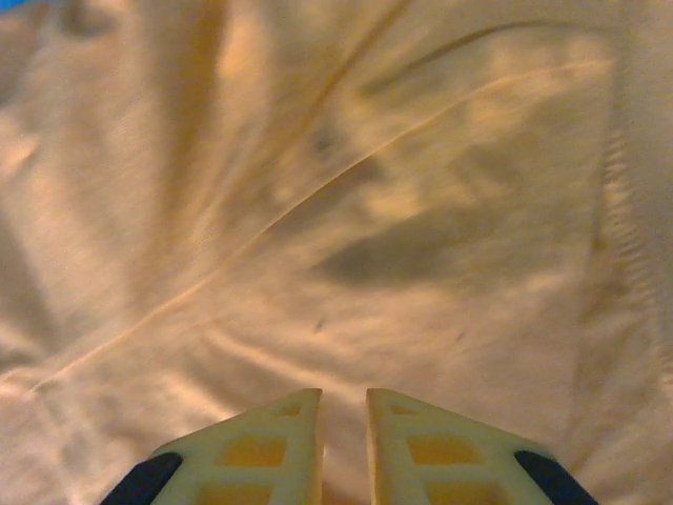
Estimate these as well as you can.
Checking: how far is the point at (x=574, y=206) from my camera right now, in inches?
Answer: around 5.0 inches
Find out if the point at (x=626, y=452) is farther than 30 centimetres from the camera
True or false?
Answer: false
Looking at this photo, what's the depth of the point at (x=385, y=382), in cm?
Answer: around 13.9 centimetres
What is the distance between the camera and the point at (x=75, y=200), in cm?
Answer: around 13.7 centimetres
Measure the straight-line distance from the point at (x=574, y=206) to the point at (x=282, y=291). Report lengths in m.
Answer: around 0.096 metres
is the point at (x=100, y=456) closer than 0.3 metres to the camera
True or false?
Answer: true
